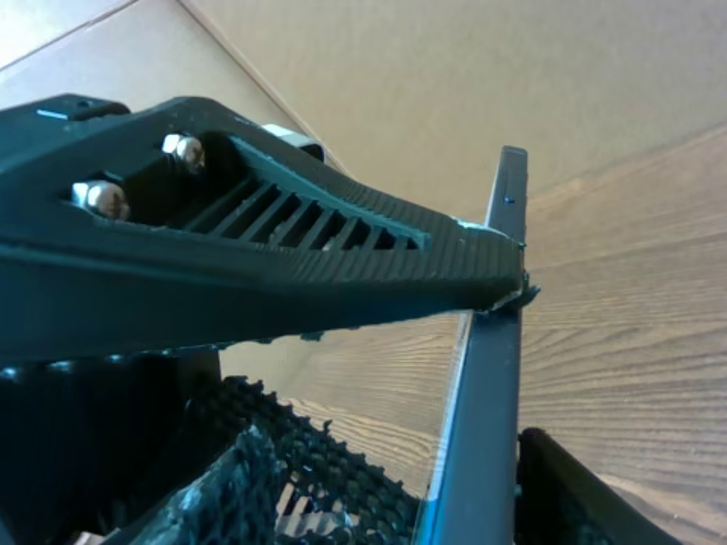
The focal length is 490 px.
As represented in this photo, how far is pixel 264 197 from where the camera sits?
90mm

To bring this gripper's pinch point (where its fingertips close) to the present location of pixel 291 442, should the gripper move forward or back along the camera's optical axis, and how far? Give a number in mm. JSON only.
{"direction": "forward", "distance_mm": 46}

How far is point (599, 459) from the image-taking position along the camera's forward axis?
308 mm

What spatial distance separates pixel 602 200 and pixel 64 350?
559 mm

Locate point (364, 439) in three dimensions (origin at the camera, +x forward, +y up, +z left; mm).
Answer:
(563, -191, -2)

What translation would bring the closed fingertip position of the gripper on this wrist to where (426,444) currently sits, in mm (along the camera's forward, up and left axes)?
(370, -129, -53)

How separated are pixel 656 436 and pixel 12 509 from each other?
1.037 ft

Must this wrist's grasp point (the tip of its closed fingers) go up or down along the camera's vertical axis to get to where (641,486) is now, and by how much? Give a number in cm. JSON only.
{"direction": "down", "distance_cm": 9.1}

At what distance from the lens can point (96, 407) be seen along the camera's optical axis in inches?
4.31

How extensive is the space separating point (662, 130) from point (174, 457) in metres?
0.56

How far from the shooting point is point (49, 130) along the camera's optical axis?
0.09 metres

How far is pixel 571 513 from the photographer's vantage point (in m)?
0.06

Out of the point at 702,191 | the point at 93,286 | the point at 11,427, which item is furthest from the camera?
the point at 702,191

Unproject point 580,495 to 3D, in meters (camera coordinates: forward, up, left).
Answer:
(0.064, -0.030, -0.029)

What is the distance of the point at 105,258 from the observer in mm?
63

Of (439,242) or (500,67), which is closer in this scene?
(439,242)

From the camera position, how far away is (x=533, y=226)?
2.001ft

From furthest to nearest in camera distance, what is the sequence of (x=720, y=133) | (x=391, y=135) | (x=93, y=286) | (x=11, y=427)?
(x=391, y=135) > (x=720, y=133) > (x=11, y=427) > (x=93, y=286)

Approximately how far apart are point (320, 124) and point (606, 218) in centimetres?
55.7

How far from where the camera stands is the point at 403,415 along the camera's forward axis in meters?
0.53

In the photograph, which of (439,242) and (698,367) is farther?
(698,367)

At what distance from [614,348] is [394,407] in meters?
0.27

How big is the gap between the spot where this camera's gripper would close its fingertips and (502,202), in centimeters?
5.8

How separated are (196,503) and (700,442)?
300 millimetres

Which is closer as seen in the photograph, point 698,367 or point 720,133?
point 698,367

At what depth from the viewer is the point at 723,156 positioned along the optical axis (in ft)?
1.37

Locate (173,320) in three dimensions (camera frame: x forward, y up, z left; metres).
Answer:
(0.067, -0.006, 0.025)
